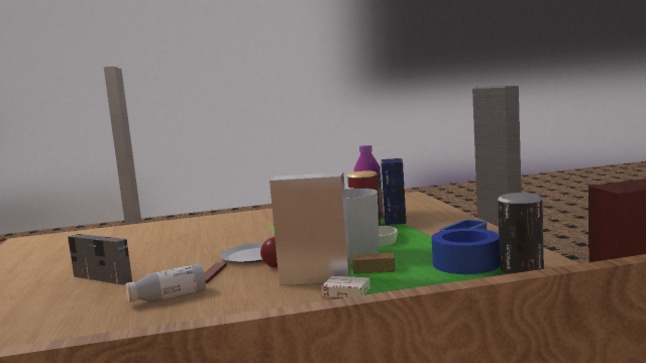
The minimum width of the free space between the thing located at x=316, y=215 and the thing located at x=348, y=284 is 12 millimeters.
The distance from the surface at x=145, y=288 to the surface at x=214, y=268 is 170 millimeters.
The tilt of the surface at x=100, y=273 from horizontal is 90°.
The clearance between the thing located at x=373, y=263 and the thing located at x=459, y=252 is 64 millimeters.
